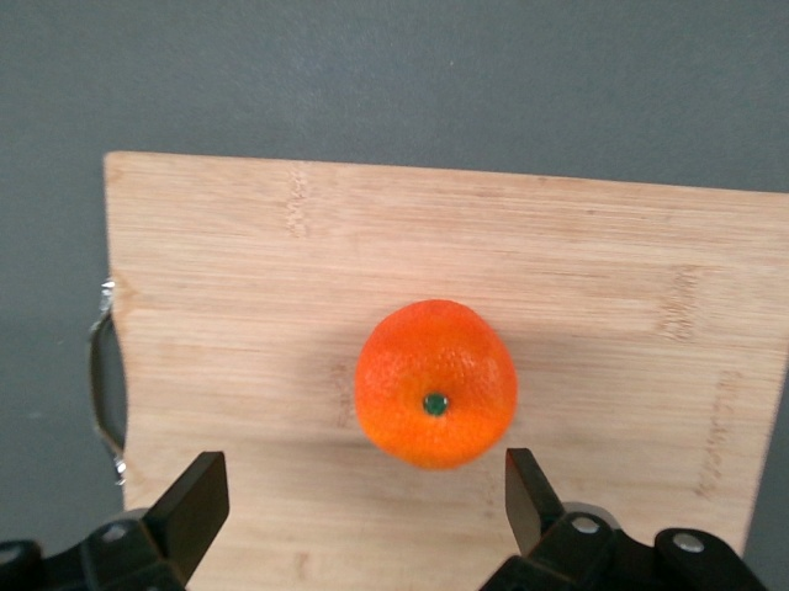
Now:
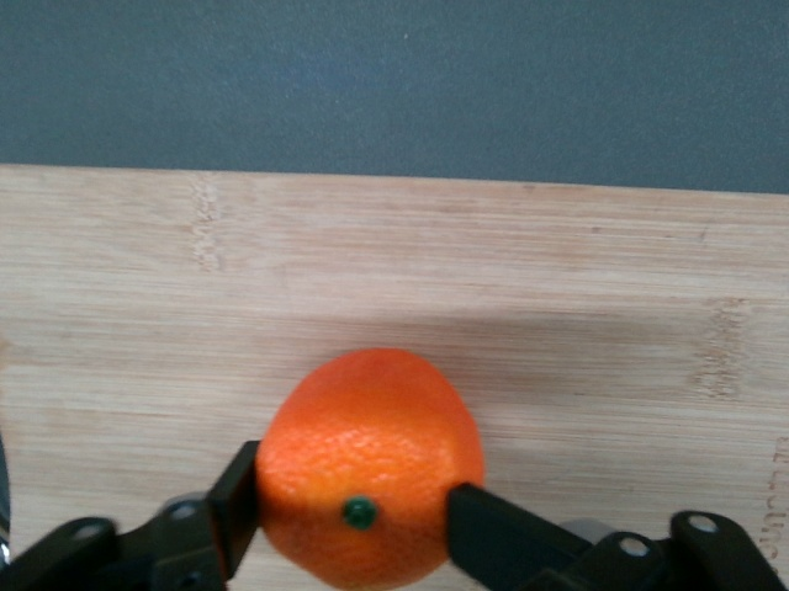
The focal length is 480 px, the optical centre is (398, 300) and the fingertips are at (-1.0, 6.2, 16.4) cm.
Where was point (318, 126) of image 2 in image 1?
[382, 129]
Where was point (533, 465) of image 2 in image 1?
[540, 391]
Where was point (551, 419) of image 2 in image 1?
[554, 355]
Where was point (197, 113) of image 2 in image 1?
[288, 117]
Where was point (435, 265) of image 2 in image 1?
[471, 236]
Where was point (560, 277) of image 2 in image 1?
[563, 247]
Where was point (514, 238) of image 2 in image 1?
[530, 217]
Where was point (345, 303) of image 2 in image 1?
[402, 264]
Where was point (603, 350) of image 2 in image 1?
[594, 302]
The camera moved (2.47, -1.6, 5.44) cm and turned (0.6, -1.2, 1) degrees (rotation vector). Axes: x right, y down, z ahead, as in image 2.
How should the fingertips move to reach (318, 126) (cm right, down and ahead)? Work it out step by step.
In image 1: (382, 129)
Lens distortion: small
Corrected for the turn = (382, 129) rotated by (-0.6, 1.2, -1) degrees = (389, 135)
Shift in x = 389 - 318 = 71 px
Pixels from centre = 389 - 398 = -9 px
Depth = (focal length * move right - pixels from centre * move ahead) / shift = (480 * 2.47 - (-9) * 5.44) / 71 = (1185.6 - (-48.96)) / 71 = 1234.56 / 71 = 17.4 cm
Right of the camera = (x - centre x) * depth / focal length = (318 - 398) * 17.4 / 480 = -2.9 cm
Down from the camera = (y - centre y) * depth / focal length = (126 - 300) * 17.4 / 480 = -6.3 cm
From the fingertips = (right, down, depth) - fingertips = (-2.9, -6.3, 17.4) - (-1.0, 6.2, 16.4) = (-1.9, -12.5, 1.0) cm
Would the fingertips close on that exact spot? no
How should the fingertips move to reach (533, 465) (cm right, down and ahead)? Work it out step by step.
In image 1: (540, 391)
Lens distortion: small
Corrected for the turn = (540, 391) rotated by (-0.6, 1.2, -1) degrees = (553, 394)
Shift in y = 394 - 465 = -71 px
Pixels from centre = 394 - 300 = 94 px
Depth = (focal length * move down - pixels from centre * move ahead) / shift = (480 * (-1.6) - 94 * 5.44) / (-71) = (-768 - 511.36) / (-71) = -1279.36 / (-71) = 18.0 cm
Right of the camera = (x - centre x) * depth / focal length = (533 - 398) * 18.0 / 480 = 5.1 cm
Down from the camera = (y - centre y) * depth / focal length = (465 - 300) * 18.0 / 480 = 6.2 cm
From the fingertips = (right, down, depth) - fingertips = (5.1, 6.2, 18.0) - (-1.0, 6.2, 16.4) = (6.1, 0.0, 1.6) cm
Would the fingertips close on that exact spot? no
